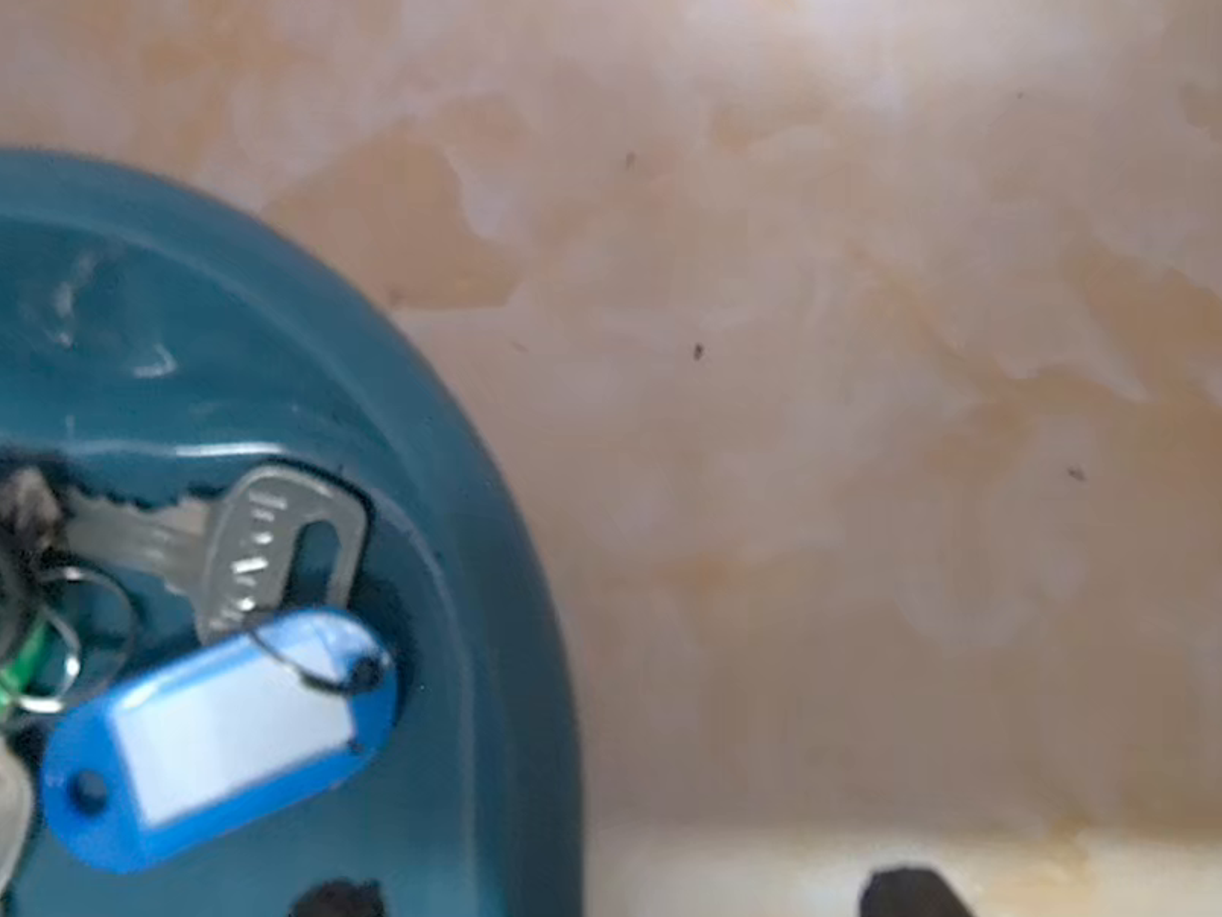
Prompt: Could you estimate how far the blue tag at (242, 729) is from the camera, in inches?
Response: 5.3 inches

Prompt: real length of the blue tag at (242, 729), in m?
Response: 0.050 meters

